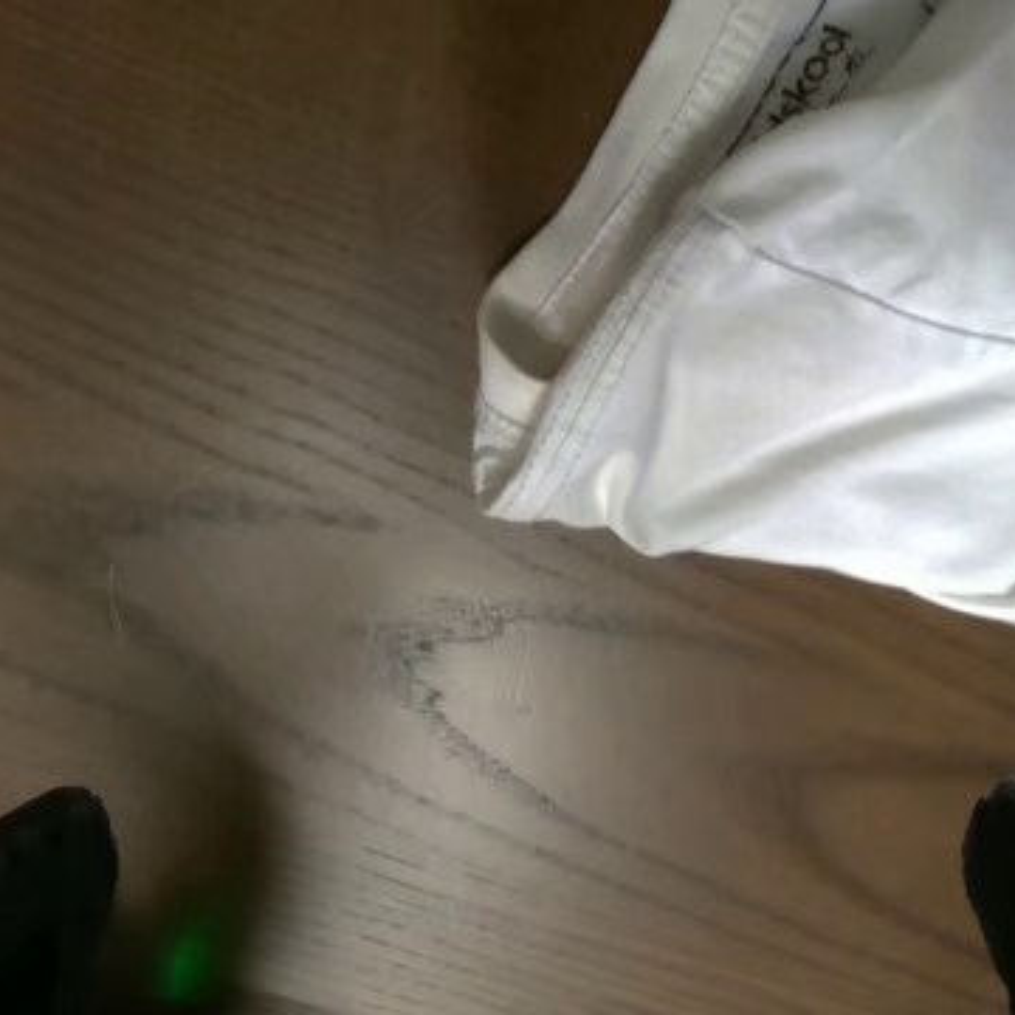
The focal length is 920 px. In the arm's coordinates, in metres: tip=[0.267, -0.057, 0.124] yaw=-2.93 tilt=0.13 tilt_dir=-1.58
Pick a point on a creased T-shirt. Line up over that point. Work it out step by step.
Creased T-shirt: pixel (960, 322)
Going straight down, the gripper lands at: (525, 487)
Offset right in the picture ≈ 0.091 m
Offset up in the picture ≈ 0.038 m
Picture right, in the arm's axes = (cos(yaw), sin(yaw)) = (cos(-2.93), sin(-2.93)) = (-0.978, -0.210)
Picture up, in the arm's axes = (-sin(yaw), cos(yaw)) = (0.210, -0.978)
Move = offset right × picture right + offset up × picture up = 0.091 × (-0.978, -0.210) + 0.038 × (0.210, -0.978) = (-0.081, -0.056) m
New position = tip + move = (0.267, -0.057) + (-0.081, -0.056) = (0.186, -0.113) m
Distance to move = √((-0.081)² + (-0.056)²) = 0.098 m
Lined up already (within 0.02 m)? 0.098 ≥ 0.02, so no
